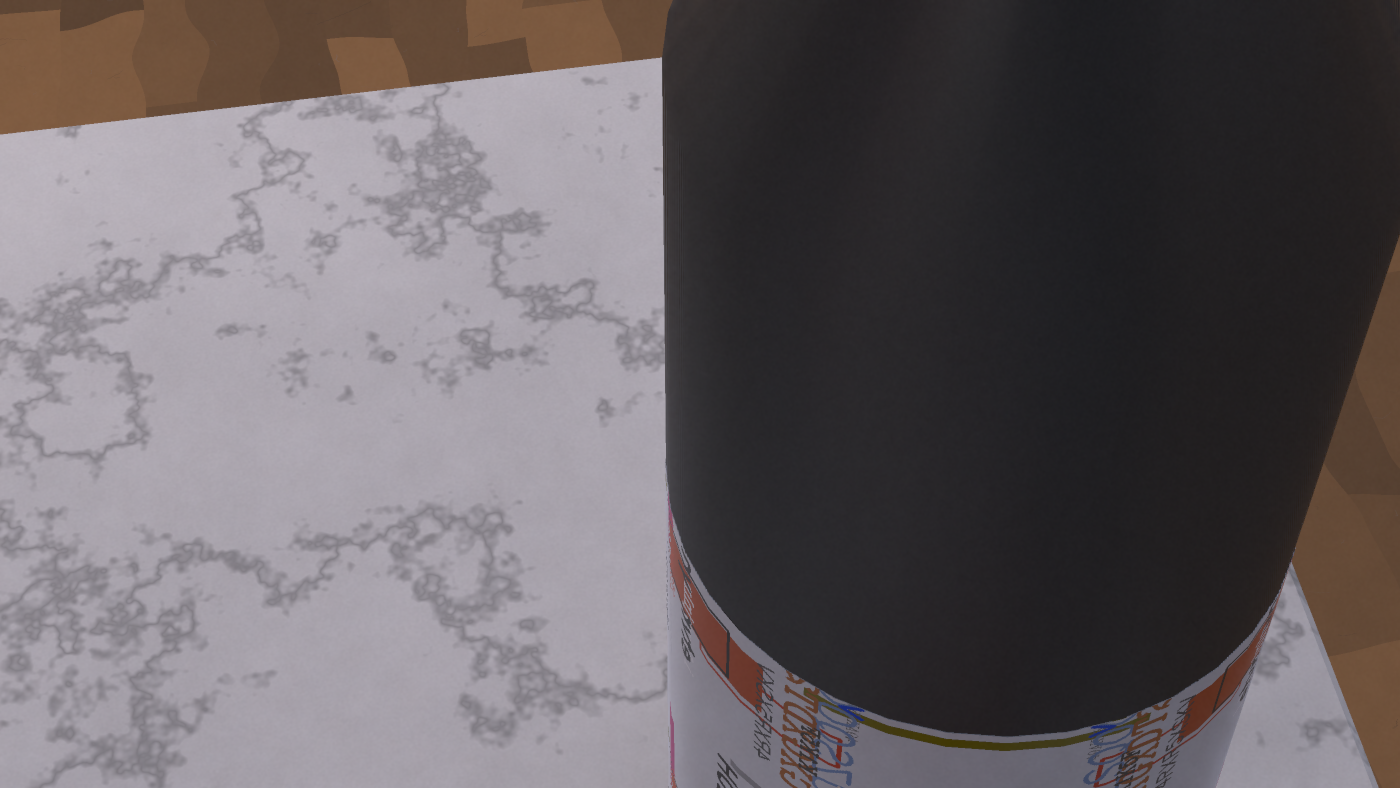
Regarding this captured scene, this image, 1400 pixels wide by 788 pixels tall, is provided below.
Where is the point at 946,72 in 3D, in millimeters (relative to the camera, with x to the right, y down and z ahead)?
(25, -32, 251)

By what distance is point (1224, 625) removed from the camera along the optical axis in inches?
12.51

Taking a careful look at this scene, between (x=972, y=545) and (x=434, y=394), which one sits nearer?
(x=972, y=545)

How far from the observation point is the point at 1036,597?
0.968ft

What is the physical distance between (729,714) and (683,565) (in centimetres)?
2.4

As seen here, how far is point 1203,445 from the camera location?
0.277 meters

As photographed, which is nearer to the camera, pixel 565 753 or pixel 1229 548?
pixel 1229 548

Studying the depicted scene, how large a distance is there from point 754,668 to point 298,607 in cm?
20.5

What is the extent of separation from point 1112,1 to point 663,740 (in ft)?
0.917

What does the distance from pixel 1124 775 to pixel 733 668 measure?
55 millimetres

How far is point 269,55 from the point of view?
1545mm

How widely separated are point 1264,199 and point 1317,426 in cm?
4.7

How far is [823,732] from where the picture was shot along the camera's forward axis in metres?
0.332

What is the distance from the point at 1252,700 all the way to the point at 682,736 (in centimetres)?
17.0

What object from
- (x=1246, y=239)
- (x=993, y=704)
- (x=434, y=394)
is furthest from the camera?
(x=434, y=394)

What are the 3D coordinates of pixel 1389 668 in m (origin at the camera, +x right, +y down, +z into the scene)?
(0.352, 0.140, 1.271)

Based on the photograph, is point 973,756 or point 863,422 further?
point 973,756

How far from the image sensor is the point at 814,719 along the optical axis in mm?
331

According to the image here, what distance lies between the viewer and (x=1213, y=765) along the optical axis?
0.361 meters

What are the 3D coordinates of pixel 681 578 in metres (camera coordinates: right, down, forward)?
(-0.003, 0.026, 0.346)

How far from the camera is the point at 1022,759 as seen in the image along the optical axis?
1.067 ft

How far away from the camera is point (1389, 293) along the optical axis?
4.685ft

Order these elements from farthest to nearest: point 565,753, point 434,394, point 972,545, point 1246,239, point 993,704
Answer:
point 434,394 → point 565,753 → point 993,704 → point 972,545 → point 1246,239
